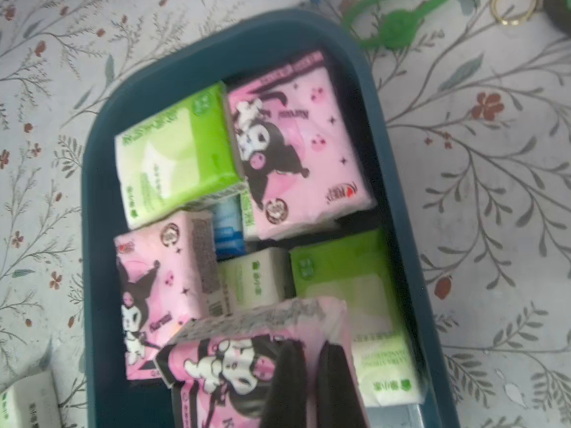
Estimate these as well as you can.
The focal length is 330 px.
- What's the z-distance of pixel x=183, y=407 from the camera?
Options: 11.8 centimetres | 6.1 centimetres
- 11.8 centimetres
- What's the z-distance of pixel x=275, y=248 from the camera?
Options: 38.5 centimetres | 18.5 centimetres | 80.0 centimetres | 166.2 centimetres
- 18.5 centimetres
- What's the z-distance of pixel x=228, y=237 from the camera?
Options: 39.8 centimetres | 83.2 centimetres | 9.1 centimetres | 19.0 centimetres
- 19.0 centimetres
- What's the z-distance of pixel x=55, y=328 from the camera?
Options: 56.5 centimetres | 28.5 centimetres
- 28.5 centimetres
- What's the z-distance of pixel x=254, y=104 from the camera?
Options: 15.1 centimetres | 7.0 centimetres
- 15.1 centimetres
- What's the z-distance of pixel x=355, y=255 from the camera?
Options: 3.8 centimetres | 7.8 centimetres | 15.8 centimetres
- 15.8 centimetres
